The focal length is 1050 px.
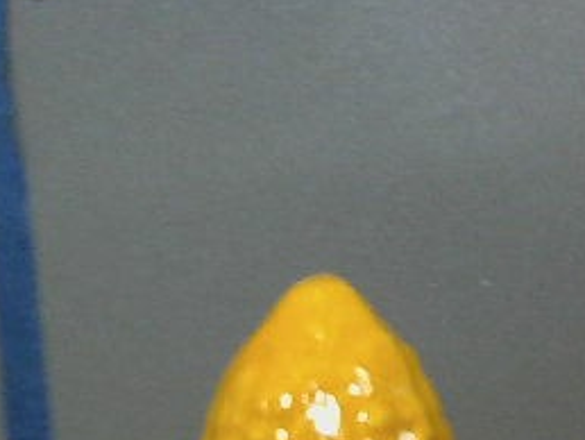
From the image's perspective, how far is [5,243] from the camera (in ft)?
0.70

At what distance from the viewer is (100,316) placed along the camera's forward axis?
0.21 m

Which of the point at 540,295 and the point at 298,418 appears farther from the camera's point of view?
the point at 540,295

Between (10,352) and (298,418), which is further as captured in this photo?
(10,352)

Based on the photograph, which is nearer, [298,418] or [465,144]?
[298,418]

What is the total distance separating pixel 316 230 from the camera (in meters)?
0.21

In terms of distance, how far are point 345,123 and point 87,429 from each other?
0.269ft

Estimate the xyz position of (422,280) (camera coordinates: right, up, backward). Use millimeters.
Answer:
(26, -12, -214)

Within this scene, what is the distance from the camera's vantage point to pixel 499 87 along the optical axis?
0.22 metres

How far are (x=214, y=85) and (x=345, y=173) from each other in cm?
3.3

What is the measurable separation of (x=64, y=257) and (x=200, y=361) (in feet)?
0.12

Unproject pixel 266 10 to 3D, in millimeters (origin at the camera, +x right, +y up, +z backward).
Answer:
(-6, 43, -221)

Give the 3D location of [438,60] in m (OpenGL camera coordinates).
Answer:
(0.030, 0.032, -0.219)

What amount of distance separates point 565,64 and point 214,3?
7.3cm

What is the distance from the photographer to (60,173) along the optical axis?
217 millimetres

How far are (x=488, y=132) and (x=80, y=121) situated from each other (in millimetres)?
84

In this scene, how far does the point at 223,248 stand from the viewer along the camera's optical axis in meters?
0.21

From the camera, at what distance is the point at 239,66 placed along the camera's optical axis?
0.22m

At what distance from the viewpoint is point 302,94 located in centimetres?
21.9

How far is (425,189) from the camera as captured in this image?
21.6 cm

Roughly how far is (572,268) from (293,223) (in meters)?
0.06
